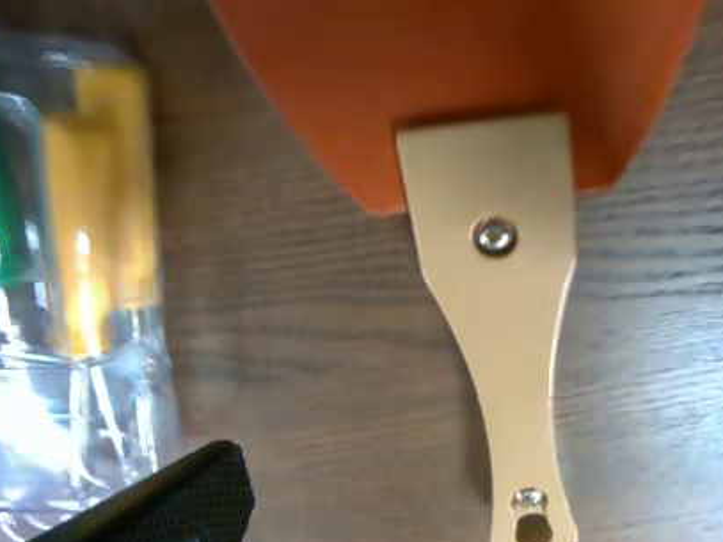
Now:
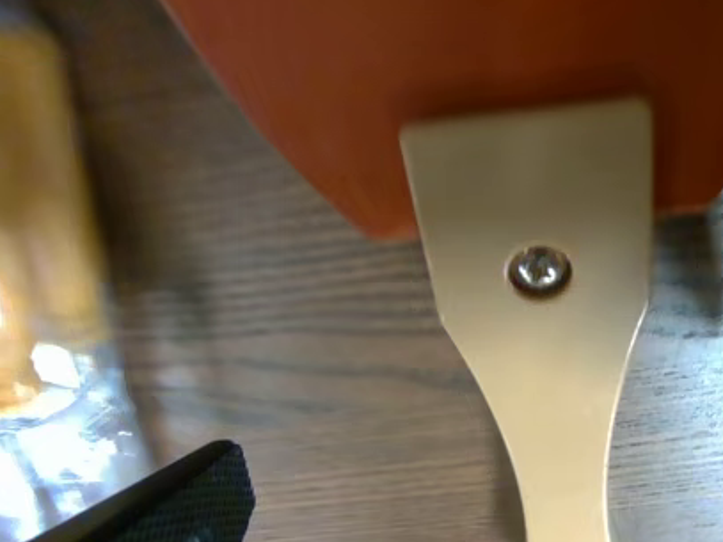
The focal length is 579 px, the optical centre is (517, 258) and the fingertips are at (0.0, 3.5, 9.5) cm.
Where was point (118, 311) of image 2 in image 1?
[166, 285]
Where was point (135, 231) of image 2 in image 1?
[185, 219]
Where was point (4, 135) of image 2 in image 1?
[110, 139]
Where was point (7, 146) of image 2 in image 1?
[111, 145]
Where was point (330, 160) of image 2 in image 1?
[345, 154]
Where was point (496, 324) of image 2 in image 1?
[464, 277]
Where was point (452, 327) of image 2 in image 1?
[432, 281]
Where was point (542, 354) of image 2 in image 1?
[498, 301]
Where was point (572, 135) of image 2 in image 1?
[516, 139]
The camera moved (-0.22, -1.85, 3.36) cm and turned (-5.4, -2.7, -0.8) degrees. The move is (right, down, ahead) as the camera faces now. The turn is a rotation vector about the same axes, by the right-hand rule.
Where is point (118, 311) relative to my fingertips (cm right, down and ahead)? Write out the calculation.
In image 1: (166, 285)
Lens distortion: small
Without the rotation = (166, 285) rotated by (5.4, 2.7, 0.8) degrees = (202, 226)
Parallax in y = 226 − 311 = -85 px
Pixels from centre = 226 − 258 = -32 px
Depth = (focal length × move down − pixels from centre × move ahead) ÷ parallax = (579 × (-1.85) − (-32) × 3.36) ÷ (-85) = (-1071.15 − (-107.52)) ÷ (-85) = -963.63 ÷ (-85) = 11.3 cm
Right of the camera = (x − centre x) × depth ÷ focal length = (118 − 517) × 11.3 ÷ 579 = -7.8 cm
Down from the camera = (y − centre y) × depth ÷ focal length = (311 − 258) × 11.3 ÷ 579 = 1.0 cm
Offset = (right, down, depth) − fingertips = (-7.8, 1.0, 11.3) − (0.0, 3.5, 9.5) = (-7.8, -2.5, 1.8) cm
Would closing now pinch that exact spot? no
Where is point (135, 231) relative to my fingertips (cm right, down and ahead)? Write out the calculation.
In image 1: (185, 219)
Lens distortion: small
Without the rotation = (185, 219) rotated by (5.4, 2.7, 0.8) degrees = (218, 161)
Parallax in x = 218 − 135 = 83 px
Pixels from centre = 218 − 517 = -299 px
Depth = (focal length × move right − pixels from centre × move ahead) ÷ parallax = (579 × (-0.22) − (-299) × 3.36) ÷ 83 = (-127.38 − (-1004.64)) ÷ 83 = 877.26 ÷ 83 = 10.6 cm
Right of the camera = (x − centre x) × depth ÷ focal length = (135 − 517) × 10.6 ÷ 579 = -7.0 cm
Down from the camera = (y − centre y) × depth ÷ focal length = (231 − 258) × 10.6 ÷ 579 = -0.5 cm
Offset = (right, down, depth) − fingertips = (-7.0, -0.5, 10.6) − (0.0, 3.5, 9.5) = (-7.0, -4.0, 1.1) cm
Would closing now pinch that exact spot? no
